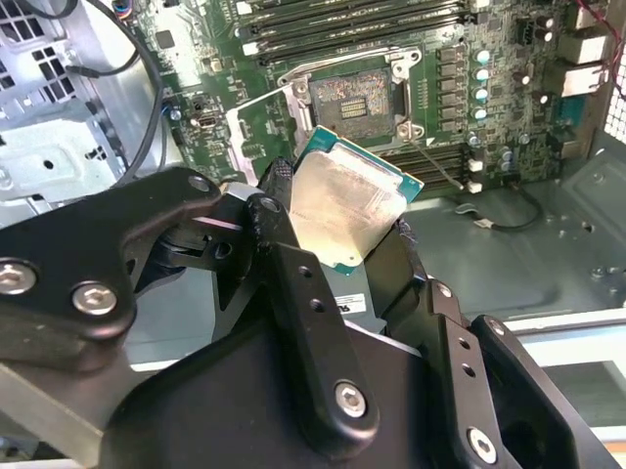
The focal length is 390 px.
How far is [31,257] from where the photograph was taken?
6.1cm

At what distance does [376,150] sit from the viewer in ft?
1.020

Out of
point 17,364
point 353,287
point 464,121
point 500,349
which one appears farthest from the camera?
point 464,121

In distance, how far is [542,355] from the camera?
223mm

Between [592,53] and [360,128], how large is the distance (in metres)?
0.153

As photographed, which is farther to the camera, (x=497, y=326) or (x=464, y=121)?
(x=464, y=121)

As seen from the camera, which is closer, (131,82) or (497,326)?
(497,326)

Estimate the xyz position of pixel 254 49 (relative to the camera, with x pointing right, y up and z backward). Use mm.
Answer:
(-37, 120, -253)

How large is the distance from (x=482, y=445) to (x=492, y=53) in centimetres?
27.5

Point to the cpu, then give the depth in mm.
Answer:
(347, 209), 143 mm

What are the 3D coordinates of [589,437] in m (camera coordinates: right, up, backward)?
(0.061, -0.045, -0.084)

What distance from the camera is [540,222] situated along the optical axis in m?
0.285

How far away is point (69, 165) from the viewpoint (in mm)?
233

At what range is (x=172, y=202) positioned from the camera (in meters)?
0.091

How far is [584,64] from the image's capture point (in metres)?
0.247

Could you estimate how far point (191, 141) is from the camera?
0.310m

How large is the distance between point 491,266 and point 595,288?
59 millimetres

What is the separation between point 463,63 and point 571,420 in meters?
0.250
